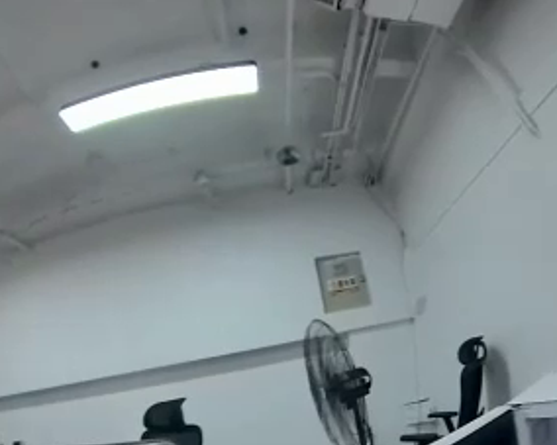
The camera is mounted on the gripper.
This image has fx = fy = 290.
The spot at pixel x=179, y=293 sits 2.93 m from the camera.
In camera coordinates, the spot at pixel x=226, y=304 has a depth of 2.84 m.
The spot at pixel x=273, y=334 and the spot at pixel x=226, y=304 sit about 0.55 m from each other.
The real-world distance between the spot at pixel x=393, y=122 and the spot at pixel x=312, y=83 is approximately 0.78 m.
